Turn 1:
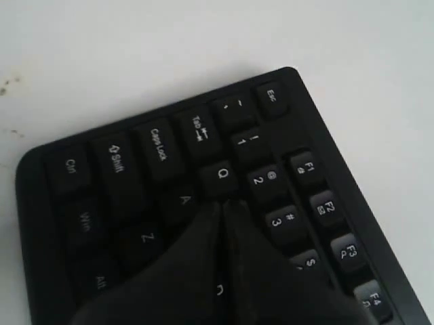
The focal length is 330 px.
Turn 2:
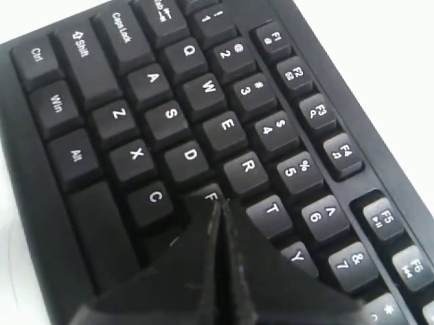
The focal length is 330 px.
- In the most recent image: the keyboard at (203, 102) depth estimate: 14 centimetres.
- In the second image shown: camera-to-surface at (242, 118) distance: 14 centimetres.
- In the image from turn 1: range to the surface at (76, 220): 14 centimetres.
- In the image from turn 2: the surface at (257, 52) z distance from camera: 15 centimetres.
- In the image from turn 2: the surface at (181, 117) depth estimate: 14 centimetres.
